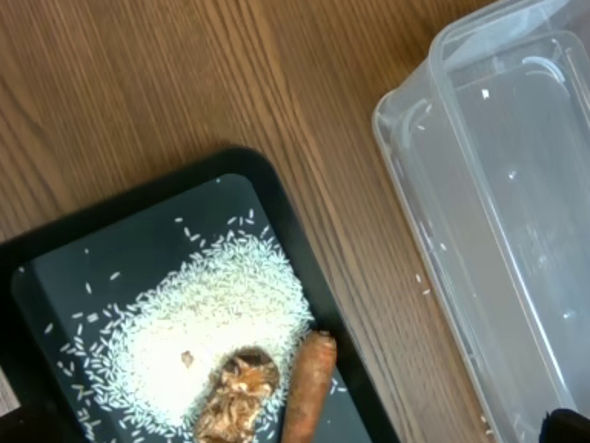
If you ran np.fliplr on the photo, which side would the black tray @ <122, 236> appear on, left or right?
right

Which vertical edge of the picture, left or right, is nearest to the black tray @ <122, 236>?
left

